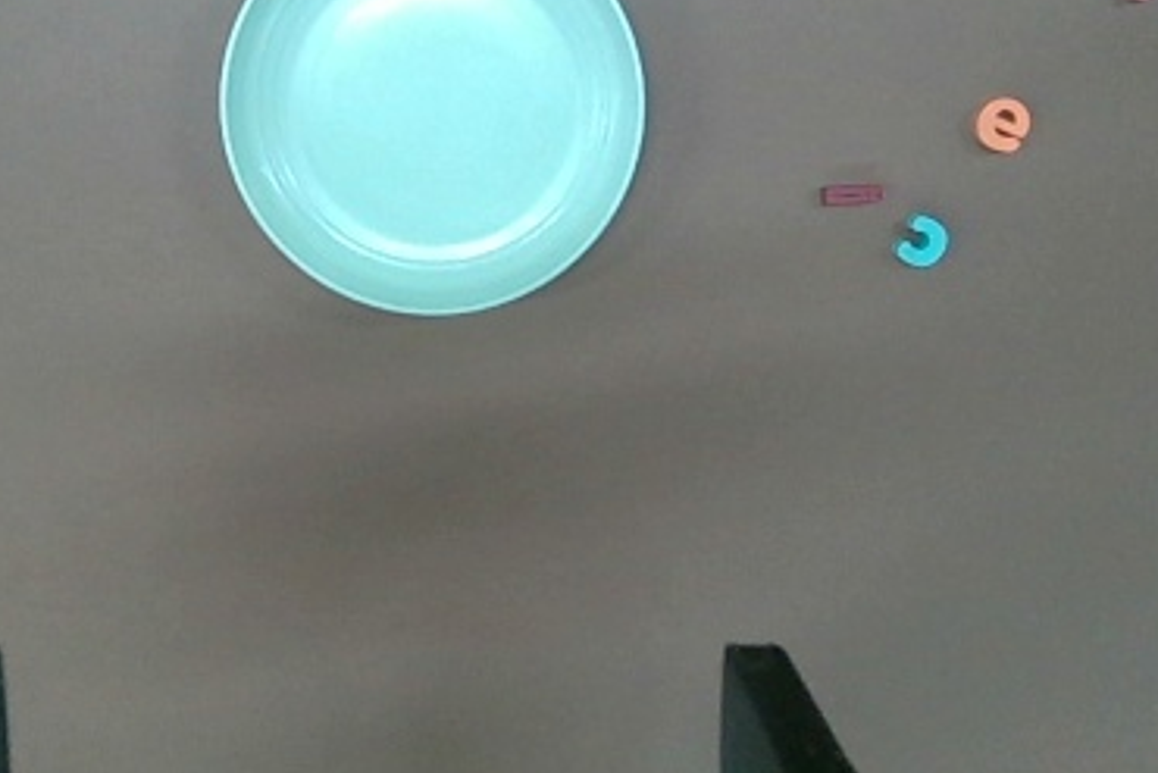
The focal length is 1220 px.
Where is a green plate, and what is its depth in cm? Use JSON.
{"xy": [430, 82], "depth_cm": 58.1}
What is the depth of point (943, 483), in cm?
61.6
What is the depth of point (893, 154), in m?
0.59
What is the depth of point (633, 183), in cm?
59.4
